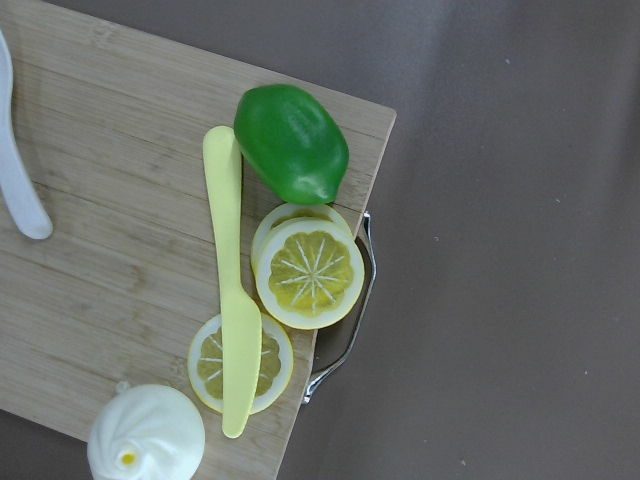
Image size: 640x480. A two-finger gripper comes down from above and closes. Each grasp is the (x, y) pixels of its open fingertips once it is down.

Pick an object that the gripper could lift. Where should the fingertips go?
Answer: [[246, 192], [341, 111]]

